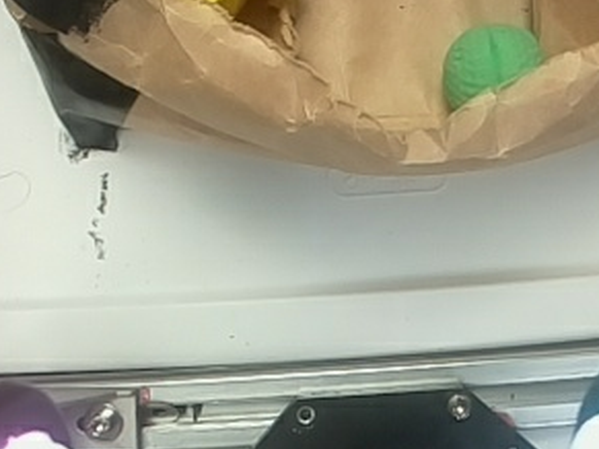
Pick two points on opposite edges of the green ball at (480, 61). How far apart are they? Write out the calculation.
Actual size ≈ 3.8 cm
Opposite edges: (444, 80), (534, 35)
Apparent size = √((534 − 444)² + (80 − 35)²) = 101 px
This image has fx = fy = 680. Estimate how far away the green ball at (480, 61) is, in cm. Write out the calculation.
Depth = focal length × actual size / apparent size = 680 × 3.8 / 101 = 25.6 cm
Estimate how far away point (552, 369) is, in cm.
27.1
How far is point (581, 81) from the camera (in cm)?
15.6
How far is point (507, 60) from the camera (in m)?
0.250
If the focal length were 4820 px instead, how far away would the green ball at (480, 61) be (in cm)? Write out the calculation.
Depth = focal length × actual size / apparent size = 4820 × 3.8 / 101 = 181.3 cm
